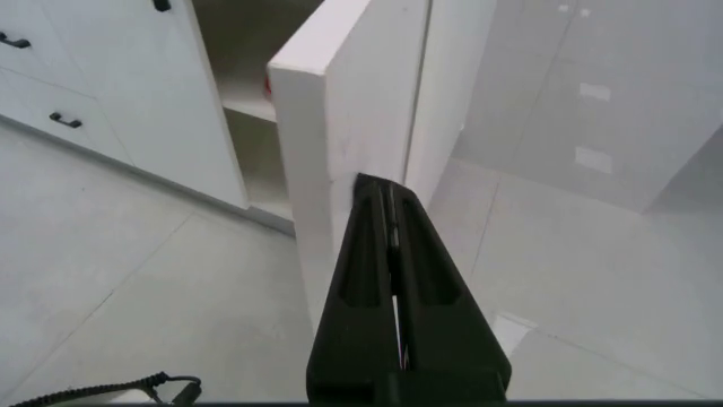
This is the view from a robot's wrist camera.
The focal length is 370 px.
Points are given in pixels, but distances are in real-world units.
The direct distance between the spot at pixel (34, 354) and the spot at pixel (78, 275) works out to 188 mm.
The distance from the camera to the spot at pixel (447, 199) comes out to 1050 mm.
The range from the camera to the spot at pixel (37, 63) is 899 mm.
The distance from the camera to the spot at pixel (34, 354) comes out to 788 mm.
